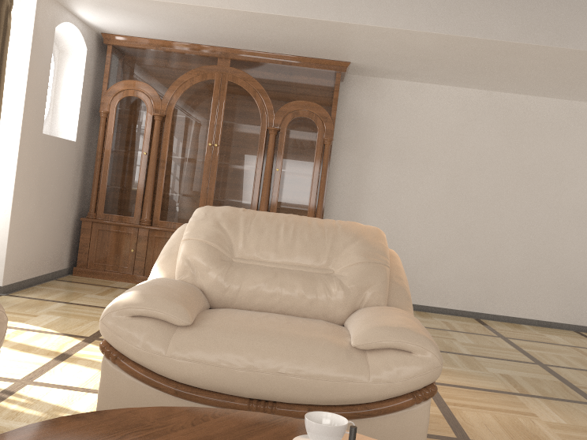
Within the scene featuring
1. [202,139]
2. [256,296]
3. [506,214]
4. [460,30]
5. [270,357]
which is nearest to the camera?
[270,357]

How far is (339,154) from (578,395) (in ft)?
11.6

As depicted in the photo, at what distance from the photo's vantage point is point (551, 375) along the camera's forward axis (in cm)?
478

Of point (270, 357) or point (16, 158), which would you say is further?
point (16, 158)

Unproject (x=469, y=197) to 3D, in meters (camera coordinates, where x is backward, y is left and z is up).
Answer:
(-7.09, -1.78, 0.23)

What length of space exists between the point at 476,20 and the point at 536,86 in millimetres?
1775

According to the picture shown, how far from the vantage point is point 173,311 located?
264cm

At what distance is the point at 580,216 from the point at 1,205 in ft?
17.7

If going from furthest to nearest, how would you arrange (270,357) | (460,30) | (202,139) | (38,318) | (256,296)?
(202,139), (460,30), (38,318), (256,296), (270,357)

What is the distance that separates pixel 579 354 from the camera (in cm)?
576

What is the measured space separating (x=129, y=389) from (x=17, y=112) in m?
3.22

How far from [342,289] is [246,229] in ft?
1.75

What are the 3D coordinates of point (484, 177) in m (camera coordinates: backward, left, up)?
(-7.08, -1.93, 0.43)

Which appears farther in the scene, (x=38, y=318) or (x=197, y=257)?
(x=38, y=318)

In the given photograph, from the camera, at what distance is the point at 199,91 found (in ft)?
21.5

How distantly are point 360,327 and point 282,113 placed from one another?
162 inches

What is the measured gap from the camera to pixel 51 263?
617 centimetres

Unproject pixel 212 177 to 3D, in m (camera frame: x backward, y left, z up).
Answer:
(-6.58, 0.76, 0.41)

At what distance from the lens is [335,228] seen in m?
3.32

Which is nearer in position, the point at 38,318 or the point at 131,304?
the point at 131,304

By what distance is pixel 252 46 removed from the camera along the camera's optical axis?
6299mm

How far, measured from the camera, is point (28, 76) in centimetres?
516

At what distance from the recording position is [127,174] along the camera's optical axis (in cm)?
660
